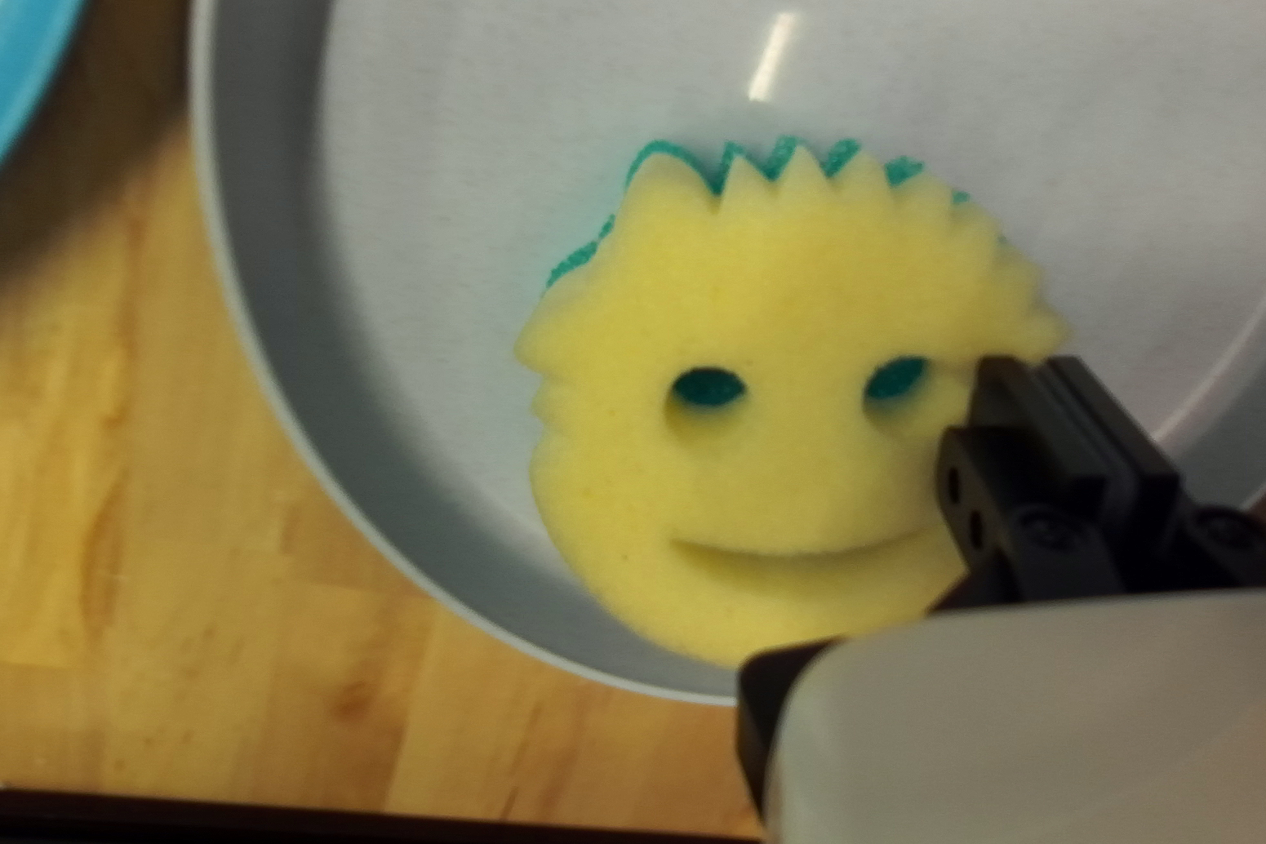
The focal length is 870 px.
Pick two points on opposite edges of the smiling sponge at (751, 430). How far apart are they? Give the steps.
Physical size: about 9.8 cm
Opposite edges: (660, 645), (869, 155)
Apparent size = sqrt((869 - 660)^2 + (645 - 155)^2) = 533 px
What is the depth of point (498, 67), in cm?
15.8
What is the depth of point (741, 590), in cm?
16.8
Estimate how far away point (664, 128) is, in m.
0.168
